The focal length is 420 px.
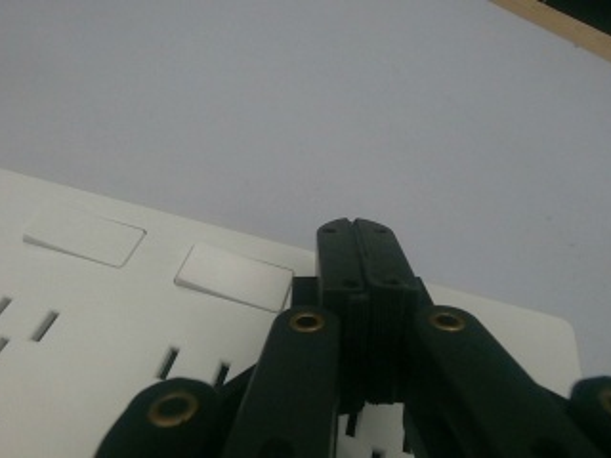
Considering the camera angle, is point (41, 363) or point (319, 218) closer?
point (41, 363)

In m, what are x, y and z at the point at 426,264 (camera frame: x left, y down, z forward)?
(-0.044, 0.013, 0.151)

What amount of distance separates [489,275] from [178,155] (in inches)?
5.17

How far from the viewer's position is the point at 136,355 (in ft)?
0.317

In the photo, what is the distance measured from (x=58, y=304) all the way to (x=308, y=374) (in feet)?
0.246

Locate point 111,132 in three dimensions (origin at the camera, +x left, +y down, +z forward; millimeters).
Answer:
(83, -42, 178)

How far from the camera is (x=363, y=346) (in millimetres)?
77

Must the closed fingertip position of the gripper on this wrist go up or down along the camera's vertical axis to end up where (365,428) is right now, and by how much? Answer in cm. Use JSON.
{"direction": "down", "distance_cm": 3.0}

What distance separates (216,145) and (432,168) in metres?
0.096

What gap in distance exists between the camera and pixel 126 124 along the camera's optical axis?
18.2 cm

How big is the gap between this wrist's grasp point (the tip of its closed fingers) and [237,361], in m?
0.038

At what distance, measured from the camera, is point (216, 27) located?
9.71 inches

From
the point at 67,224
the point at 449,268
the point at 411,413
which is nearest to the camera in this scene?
the point at 411,413

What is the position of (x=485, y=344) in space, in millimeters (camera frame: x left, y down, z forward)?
(-28, 18, 64)

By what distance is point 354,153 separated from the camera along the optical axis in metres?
0.186

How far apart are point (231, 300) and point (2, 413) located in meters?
0.053

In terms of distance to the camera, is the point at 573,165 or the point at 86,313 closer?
the point at 86,313

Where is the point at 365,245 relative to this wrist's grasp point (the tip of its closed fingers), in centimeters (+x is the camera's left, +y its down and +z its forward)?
(-0.4, -0.3, -2.1)

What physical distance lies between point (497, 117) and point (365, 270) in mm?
174

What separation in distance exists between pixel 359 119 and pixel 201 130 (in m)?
0.076

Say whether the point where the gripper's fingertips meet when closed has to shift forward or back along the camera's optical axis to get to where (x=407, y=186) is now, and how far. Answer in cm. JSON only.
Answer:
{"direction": "forward", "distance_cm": 6.4}

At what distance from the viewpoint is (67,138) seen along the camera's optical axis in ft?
0.566

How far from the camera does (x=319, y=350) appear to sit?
0.212 ft

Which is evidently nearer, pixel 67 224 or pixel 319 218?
pixel 67 224

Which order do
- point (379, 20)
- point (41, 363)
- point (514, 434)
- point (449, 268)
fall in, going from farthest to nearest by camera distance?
1. point (379, 20)
2. point (449, 268)
3. point (41, 363)
4. point (514, 434)

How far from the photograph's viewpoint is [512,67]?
251mm

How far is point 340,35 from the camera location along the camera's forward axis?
0.837 ft
